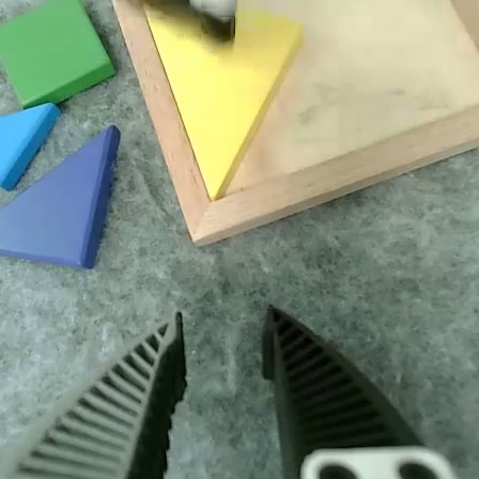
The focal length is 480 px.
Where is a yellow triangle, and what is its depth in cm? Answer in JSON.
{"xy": [219, 90], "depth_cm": 14.7}
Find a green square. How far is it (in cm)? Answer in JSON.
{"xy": [51, 48], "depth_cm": 16.0}
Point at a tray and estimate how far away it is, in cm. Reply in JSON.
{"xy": [374, 163], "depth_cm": 13.8}
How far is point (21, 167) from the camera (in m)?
0.159
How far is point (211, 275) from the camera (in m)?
0.147
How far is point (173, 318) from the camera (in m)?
0.126
